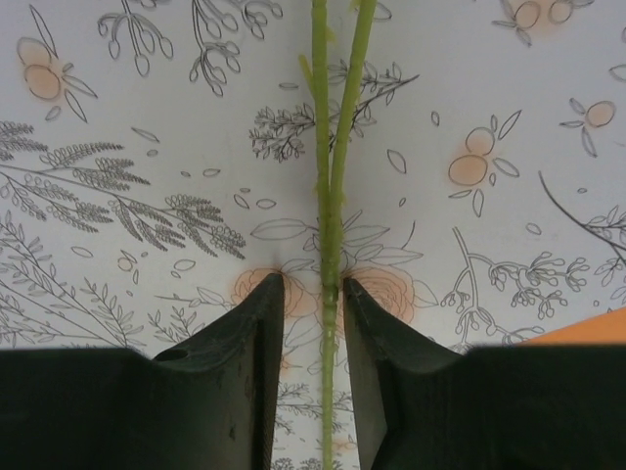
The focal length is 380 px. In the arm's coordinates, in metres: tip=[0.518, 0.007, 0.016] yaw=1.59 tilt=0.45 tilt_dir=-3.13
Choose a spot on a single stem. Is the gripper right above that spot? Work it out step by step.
Single stem: at (324, 196)
Going straight down, the gripper lands at: (312, 280)
Gap right in the image ≈ 0.005 m
Gap up in the image ≈ 0.036 m
Image right, in the arm's axes = (cos(yaw), sin(yaw)) = (cos(1.59), sin(1.59)) = (-0.019, 1.000)
Image up, in the arm's axes = (-sin(yaw), cos(yaw)) = (-1.000, -0.019)
Move = gap right · image right + gap up · image up = 0.005 · (-0.019, 1.000) + 0.036 · (-1.000, -0.019) = (-0.036, 0.004) m
Target = tip + move = (0.518, 0.007) + (-0.036, 0.004) = (0.482, 0.011) m
Length of the move = √((-0.036)² + 0.004²) = 0.036 m
Lined up (within 0.02 m)? 0.036 ≥ 0.02, so no
